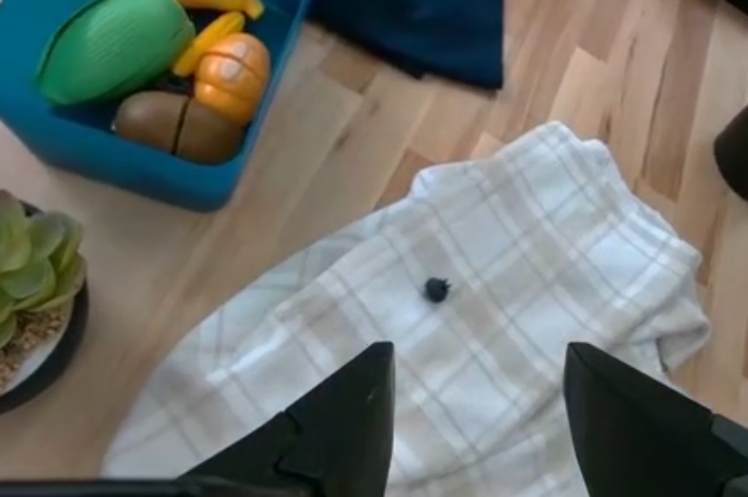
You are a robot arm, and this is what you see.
If I tell a helper to swap the teal-blue rectangular plastic tupperware with the yellow banana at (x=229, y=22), in which direction would they carry the teal-blue rectangular plastic tupperware across the image, right or left? right
To tow the teal-blue rectangular plastic tupperware toward the nearer side edge of the picture, do you pull it left? yes
A person stands in front of the camera, facing it. Which of their hands, right or left, is farther from the yellow banana? left
